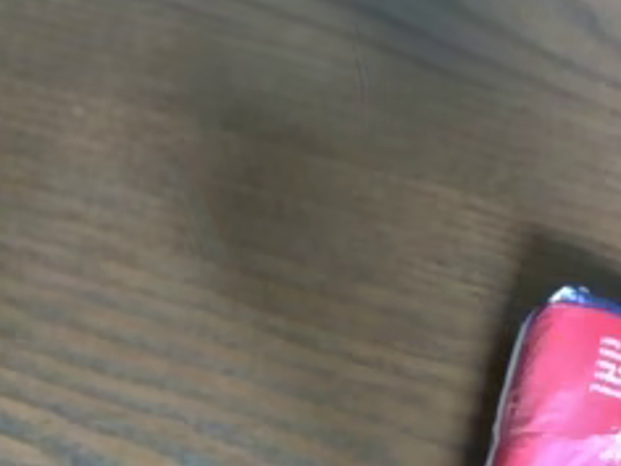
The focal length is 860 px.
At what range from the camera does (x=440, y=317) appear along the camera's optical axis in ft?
1.125

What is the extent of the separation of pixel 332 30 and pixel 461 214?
0.322 ft

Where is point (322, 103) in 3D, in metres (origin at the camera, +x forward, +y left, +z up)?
(0.363, -0.006, 0.055)

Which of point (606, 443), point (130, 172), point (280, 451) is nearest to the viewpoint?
point (606, 443)

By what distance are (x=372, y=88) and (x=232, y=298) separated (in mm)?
109

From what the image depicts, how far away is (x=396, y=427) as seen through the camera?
0.329 m

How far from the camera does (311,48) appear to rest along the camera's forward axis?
0.369 m

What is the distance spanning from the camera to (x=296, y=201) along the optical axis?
350mm

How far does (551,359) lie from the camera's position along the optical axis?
289 mm

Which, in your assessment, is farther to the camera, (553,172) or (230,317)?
(553,172)

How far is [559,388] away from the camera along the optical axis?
284 millimetres

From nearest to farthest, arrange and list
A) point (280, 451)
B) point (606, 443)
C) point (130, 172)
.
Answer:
point (606, 443), point (280, 451), point (130, 172)

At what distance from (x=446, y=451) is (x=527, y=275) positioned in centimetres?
8.0

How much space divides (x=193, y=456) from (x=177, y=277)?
68mm

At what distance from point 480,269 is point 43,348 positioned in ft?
0.569

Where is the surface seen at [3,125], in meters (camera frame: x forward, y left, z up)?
(0.347, 0.121, 0.043)

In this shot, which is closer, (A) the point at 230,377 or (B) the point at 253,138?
(A) the point at 230,377

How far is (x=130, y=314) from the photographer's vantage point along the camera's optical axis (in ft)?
1.088

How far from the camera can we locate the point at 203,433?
32.2cm

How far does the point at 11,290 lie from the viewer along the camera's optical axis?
0.330 m

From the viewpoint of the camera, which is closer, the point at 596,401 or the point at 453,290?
the point at 596,401

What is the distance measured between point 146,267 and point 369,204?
93 millimetres

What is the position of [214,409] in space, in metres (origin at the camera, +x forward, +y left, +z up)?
(0.325, 0.036, -0.066)
